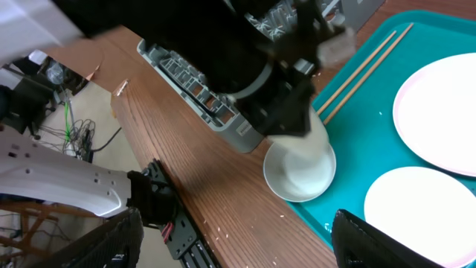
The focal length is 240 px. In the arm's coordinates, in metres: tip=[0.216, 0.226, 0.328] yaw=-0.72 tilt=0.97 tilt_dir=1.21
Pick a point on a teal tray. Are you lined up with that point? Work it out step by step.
Teal tray: at (372, 152)
Going straight down, the gripper lands at: (339, 242)
Offset right in the image ≈ 0.073 m
Offset up in the image ≈ 0.132 m
Image right, in the arm's axes = (cos(yaw), sin(yaw)) = (cos(-0.72), sin(-0.72)) = (0.752, -0.659)
Image up, in the arm's axes = (-sin(yaw), cos(yaw)) = (0.659, 0.752)
Move = offset right × image right + offset up × image up = 0.073 × (0.752, -0.659) + 0.132 × (0.659, 0.752) = (0.142, 0.051) m
Target = tip + move = (0.216, 0.226) + (0.142, 0.051) = (0.358, 0.277) m
Distance to move = √(0.142² + 0.051²) = 0.151 m
Lined up (within 0.02 m)? 0.151 ≥ 0.02, so no
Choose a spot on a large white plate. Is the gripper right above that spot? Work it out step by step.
Large white plate: at (435, 100)
Going straight down, the gripper lands at: (339, 242)
Offset right in the image ≈ 0.174 m
Offset up in the image ≈ 0.197 m
Image right, in the arm's axes = (cos(yaw), sin(yaw)) = (cos(-0.72), sin(-0.72)) = (0.752, -0.659)
Image up, in the arm's axes = (-sin(yaw), cos(yaw)) = (0.659, 0.752)
Move = offset right × image right + offset up × image up = 0.174 × (0.752, -0.659) + 0.197 × (0.659, 0.752) = (0.261, 0.033) m
Target = tip + move = (0.216, 0.226) + (0.261, 0.033) = (0.477, 0.259) m
Distance to move = √(0.261² + 0.033²) = 0.263 m
Lined up (within 0.02 m)? 0.263 ≥ 0.02, so no
